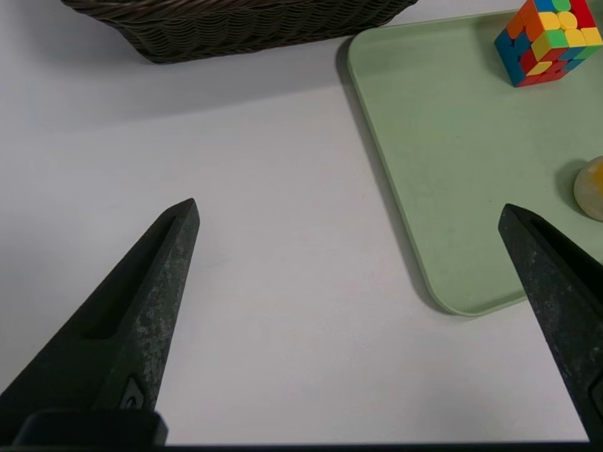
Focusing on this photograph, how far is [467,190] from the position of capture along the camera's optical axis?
13.53 inches

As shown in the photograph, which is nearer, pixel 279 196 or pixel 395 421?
pixel 395 421

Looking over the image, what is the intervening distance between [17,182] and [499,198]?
1.258ft

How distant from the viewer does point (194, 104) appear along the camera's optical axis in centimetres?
33.9

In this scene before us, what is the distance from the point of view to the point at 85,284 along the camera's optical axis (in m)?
0.289

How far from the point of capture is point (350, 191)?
33.3 centimetres

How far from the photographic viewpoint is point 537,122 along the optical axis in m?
0.374

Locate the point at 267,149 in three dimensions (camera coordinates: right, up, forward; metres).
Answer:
(-0.027, 0.063, 0.335)

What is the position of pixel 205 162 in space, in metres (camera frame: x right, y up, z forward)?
(-0.076, 0.050, 0.325)

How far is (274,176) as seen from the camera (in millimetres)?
329

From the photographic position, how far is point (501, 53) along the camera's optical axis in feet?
1.271

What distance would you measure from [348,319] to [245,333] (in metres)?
0.077

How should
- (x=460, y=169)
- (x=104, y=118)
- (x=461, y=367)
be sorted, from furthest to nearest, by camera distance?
(x=460, y=169) > (x=104, y=118) > (x=461, y=367)

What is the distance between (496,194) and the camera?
346 mm

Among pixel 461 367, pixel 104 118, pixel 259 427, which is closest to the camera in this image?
pixel 259 427

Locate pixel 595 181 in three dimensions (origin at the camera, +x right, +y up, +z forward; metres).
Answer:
(0.249, 0.038, 0.329)

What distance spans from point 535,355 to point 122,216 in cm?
33.7

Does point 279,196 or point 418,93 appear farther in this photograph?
point 418,93

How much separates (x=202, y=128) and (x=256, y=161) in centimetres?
5.2

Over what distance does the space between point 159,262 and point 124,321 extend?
1.9cm

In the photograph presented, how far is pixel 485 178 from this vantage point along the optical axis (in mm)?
349

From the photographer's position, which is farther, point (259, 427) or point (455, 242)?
point (455, 242)

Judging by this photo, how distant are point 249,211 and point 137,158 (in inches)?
3.77
